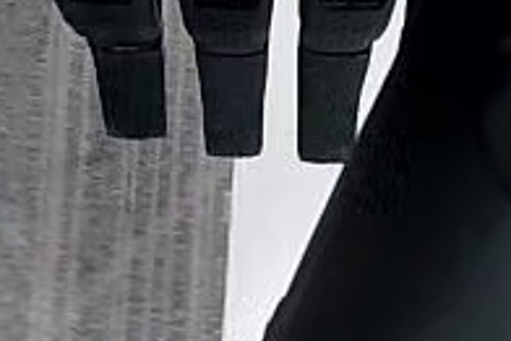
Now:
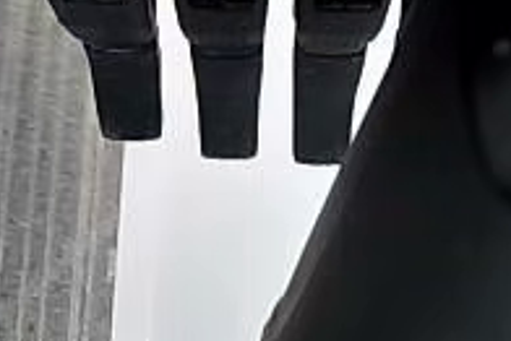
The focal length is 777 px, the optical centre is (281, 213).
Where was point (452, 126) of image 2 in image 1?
on the gripper
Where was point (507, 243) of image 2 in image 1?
on the gripper
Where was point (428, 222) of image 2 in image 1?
on the gripper
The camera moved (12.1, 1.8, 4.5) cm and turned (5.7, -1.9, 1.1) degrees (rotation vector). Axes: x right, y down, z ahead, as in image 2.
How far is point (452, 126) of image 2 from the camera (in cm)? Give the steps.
Match in image 1: it moves with the camera, so can't triangulate
Depth by eye ≈ 5.2 cm
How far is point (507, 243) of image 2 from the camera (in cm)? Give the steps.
Match in image 1: it moves with the camera, so can't triangulate
Depth by eye ≈ 5.2 cm
